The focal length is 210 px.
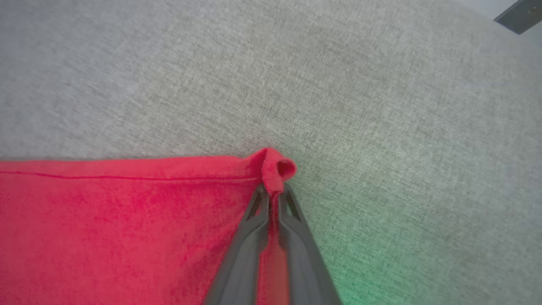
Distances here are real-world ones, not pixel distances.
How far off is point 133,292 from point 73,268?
0.104 feet

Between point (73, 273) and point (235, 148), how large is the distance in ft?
0.315

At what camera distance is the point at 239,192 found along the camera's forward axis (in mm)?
101

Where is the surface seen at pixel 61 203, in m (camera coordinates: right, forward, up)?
(-0.103, 0.100, -0.025)

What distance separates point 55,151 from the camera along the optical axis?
11.1 centimetres

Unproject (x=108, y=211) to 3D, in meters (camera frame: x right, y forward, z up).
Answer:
(-0.079, 0.101, -0.029)

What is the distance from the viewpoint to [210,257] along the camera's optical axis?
3.81 inches

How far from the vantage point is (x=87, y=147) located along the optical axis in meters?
0.112

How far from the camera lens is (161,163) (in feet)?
0.347

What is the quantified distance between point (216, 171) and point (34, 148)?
0.351 ft

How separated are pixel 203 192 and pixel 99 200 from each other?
5.2cm

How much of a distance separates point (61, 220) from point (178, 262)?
0.200ft

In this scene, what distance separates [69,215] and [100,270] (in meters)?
0.031

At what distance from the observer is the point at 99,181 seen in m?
0.104

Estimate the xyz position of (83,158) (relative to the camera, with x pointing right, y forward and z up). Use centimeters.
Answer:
(-10.2, 11.3, -0.4)

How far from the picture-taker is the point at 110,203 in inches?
3.99

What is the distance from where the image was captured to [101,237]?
3.85 inches

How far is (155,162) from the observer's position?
0.349 feet
